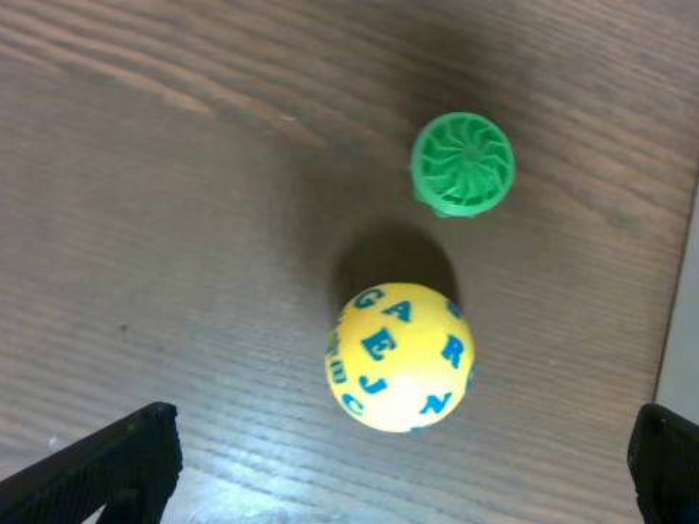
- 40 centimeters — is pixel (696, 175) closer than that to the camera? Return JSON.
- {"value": true}
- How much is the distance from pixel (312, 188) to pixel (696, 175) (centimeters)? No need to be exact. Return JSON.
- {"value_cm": 22}
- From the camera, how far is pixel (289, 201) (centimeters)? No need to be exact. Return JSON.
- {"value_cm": 25}
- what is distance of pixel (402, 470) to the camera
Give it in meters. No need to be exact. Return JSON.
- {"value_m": 0.24}
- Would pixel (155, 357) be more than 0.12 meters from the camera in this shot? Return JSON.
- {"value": true}
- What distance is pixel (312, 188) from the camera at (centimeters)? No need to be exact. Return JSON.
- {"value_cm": 25}
